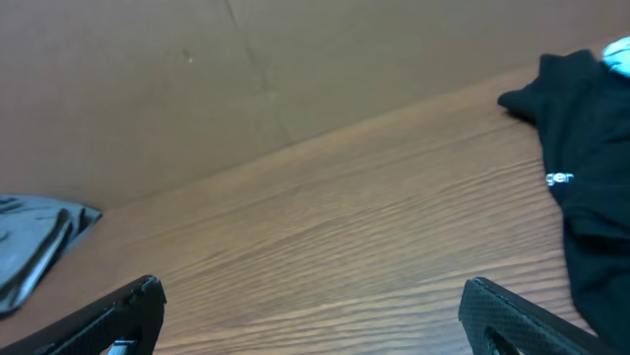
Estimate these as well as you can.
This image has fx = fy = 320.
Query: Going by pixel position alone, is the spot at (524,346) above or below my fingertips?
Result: Below.
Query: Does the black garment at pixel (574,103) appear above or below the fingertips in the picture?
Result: Above.
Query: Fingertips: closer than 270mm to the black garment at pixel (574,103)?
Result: No.
